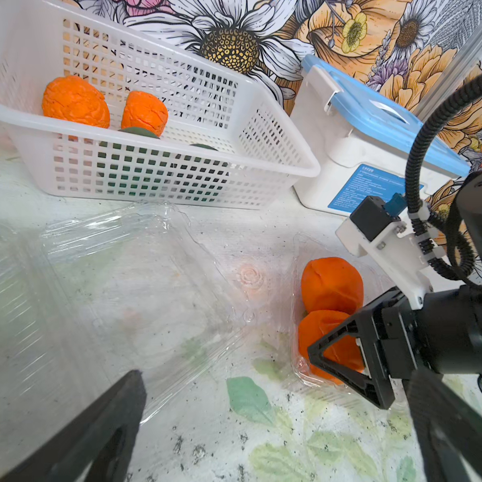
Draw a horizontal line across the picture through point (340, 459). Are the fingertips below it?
no
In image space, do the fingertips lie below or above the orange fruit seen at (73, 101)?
below
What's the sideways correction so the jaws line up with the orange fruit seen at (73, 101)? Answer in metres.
left 0.231
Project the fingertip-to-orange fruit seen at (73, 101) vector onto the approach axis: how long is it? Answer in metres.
0.269
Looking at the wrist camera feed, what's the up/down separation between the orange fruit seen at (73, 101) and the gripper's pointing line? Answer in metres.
up 0.075
